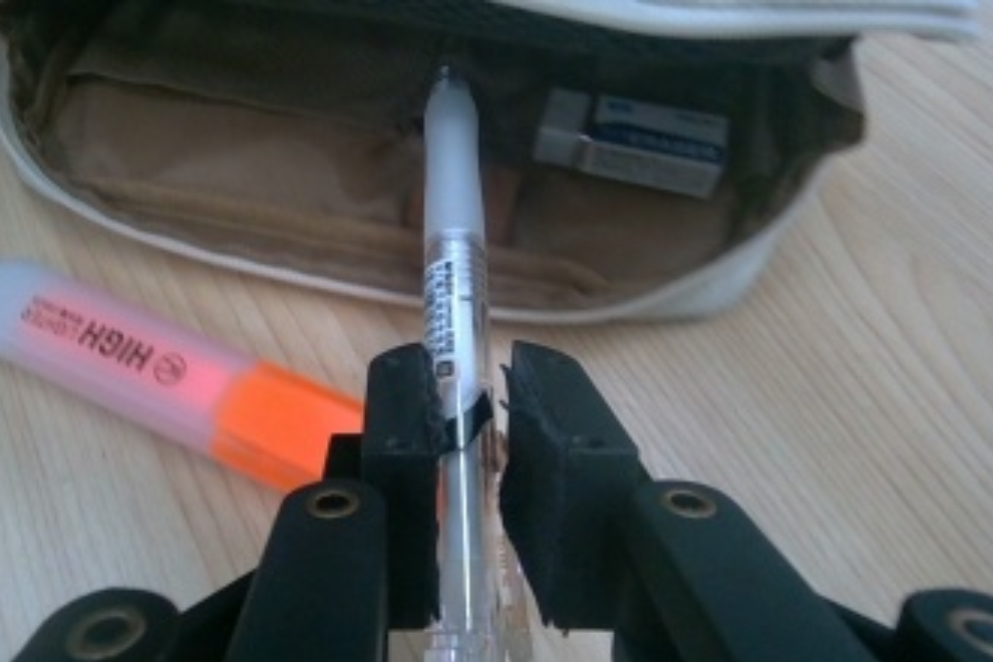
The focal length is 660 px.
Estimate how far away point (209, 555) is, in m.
0.141
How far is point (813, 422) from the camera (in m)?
0.140
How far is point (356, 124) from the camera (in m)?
0.177
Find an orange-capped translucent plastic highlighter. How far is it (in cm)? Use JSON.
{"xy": [242, 410], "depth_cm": 13.9}
